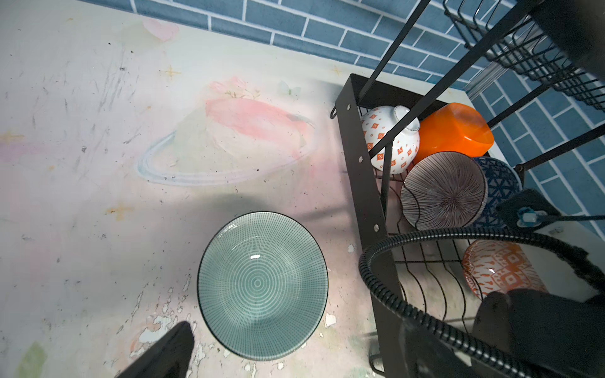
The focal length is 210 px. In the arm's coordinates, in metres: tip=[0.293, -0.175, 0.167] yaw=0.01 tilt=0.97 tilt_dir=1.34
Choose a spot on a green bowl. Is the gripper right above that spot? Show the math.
Green bowl: pixel (263, 272)
Going straight down, the gripper lands at: (249, 325)
Error right in the picture ~ 0.012 m
Error up in the picture ~ 0.046 m
Picture right, in the arm's axes = (cos(yaw), sin(yaw)) = (cos(0.01), sin(0.01)) = (1.000, 0.010)
Picture up, in the arm's axes = (-sin(yaw), cos(yaw)) = (-0.010, 1.000)
Move = error right * picture right + error up * picture up = 0.012 * (1.000, 0.010) + 0.046 * (-0.010, 1.000) = (0.012, 0.046) m
New position = tip + move = (0.293, -0.175) + (0.012, 0.046) = (0.305, -0.129) m
Distance to move = sqrt(0.012**2 + 0.046**2) = 0.048 m
Lined up (within 0.02 m)? 0.048 >= 0.02, so no
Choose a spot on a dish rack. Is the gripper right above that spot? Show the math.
Dish rack: pixel (505, 34)
Going straight down, the gripper lands at: (249, 325)
Error right in the picture ~ 0.142 m
Error up in the picture ~ 0.178 m
Picture right, in the arm's axes = (cos(yaw), sin(yaw)) = (cos(0.01), sin(0.01)) = (1.000, 0.010)
Picture up, in the arm's axes = (-sin(yaw), cos(yaw)) = (-0.010, 1.000)
Move = error right * picture right + error up * picture up = 0.142 * (1.000, 0.010) + 0.178 * (-0.010, 1.000) = (0.140, 0.179) m
New position = tip + move = (0.293, -0.175) + (0.140, 0.179) = (0.433, 0.004) m
Distance to move = sqrt(0.140**2 + 0.179**2) = 0.227 m
Lined up (within 0.02 m)? 0.227 >= 0.02, so no
